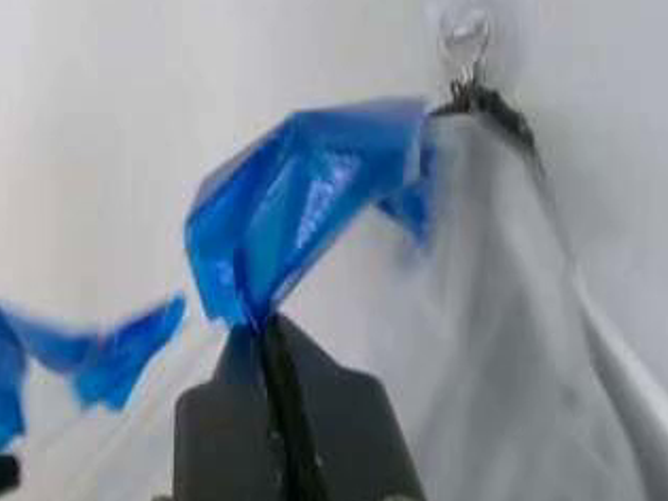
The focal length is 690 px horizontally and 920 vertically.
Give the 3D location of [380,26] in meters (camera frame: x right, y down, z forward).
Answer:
(0.021, -0.084, 0.374)

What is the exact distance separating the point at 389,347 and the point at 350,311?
29 mm

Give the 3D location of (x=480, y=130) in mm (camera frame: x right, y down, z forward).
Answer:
(60, -37, 320)

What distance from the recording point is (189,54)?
1.463 feet

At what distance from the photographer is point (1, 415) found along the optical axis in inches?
7.65

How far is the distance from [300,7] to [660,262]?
0.205 meters

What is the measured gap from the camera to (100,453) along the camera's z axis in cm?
49.3

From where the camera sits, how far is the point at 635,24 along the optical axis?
316mm

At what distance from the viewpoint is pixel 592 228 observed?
31.8 centimetres

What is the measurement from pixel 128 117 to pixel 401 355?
0.247m

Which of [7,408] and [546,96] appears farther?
[546,96]

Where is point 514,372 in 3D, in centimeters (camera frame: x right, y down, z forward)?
(7.5, 4.0, 31.2)

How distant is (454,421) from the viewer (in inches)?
12.58

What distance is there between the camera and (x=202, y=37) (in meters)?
0.440

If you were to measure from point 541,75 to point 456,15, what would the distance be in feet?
0.151

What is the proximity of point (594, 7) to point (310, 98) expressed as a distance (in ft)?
0.480

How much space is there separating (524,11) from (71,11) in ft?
1.101

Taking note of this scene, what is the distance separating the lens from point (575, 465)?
11.90 inches

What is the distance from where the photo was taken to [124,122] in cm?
47.9
